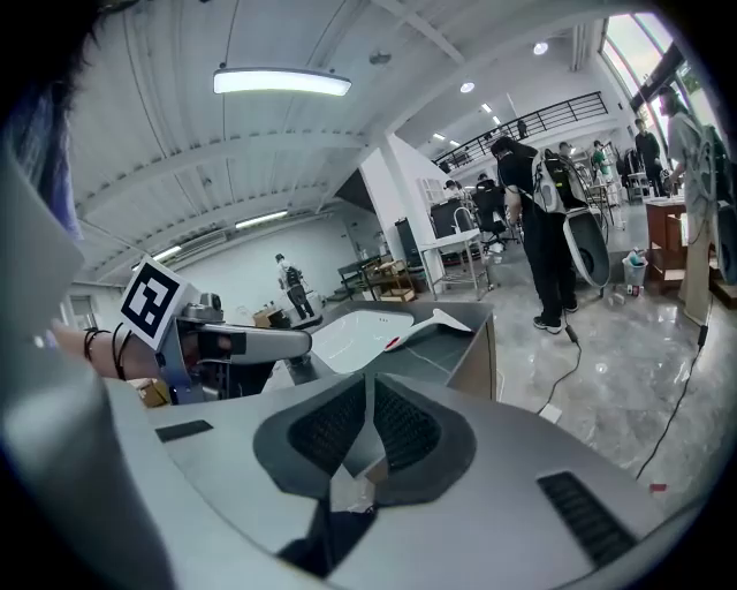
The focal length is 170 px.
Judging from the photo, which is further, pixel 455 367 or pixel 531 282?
pixel 531 282

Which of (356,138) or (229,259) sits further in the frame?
(229,259)

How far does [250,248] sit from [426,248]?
14.133 ft

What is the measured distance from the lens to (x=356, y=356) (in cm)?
44.5

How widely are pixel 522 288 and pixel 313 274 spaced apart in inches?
182.66

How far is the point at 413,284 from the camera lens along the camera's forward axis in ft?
9.37

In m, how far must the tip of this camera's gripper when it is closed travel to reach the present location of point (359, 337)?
0.50

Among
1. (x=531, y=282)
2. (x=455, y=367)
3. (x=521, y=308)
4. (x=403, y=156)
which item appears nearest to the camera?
(x=455, y=367)

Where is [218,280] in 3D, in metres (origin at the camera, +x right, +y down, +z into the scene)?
(-3.848, -0.222, 3.564)

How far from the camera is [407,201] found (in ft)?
7.62

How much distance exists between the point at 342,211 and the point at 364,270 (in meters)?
3.12

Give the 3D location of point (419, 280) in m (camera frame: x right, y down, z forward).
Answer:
(0.786, -0.143, 2.755)

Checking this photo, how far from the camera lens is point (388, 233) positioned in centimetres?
320.3

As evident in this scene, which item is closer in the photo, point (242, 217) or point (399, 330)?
point (399, 330)

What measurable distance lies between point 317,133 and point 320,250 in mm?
3234

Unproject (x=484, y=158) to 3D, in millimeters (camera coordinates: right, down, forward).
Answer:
(4005, -4641, 4661)

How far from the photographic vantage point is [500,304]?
1.61 meters

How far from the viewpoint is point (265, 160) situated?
6.604ft

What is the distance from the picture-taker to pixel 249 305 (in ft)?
12.95

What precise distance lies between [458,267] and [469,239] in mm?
826

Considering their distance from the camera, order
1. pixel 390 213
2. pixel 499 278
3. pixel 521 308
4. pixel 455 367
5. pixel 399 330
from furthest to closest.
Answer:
1. pixel 390 213
2. pixel 499 278
3. pixel 521 308
4. pixel 399 330
5. pixel 455 367

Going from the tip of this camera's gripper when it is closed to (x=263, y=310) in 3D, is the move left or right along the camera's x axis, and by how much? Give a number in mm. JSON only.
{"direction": "left", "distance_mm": 2638}

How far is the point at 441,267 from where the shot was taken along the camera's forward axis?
2511mm

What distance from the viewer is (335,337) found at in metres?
0.67

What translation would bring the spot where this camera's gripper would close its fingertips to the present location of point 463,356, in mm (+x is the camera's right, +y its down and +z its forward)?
(179, 72, 185)

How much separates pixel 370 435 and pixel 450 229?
2.73 metres

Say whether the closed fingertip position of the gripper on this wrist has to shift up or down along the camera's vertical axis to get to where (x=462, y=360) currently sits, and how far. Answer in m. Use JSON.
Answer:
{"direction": "down", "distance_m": 0.077}
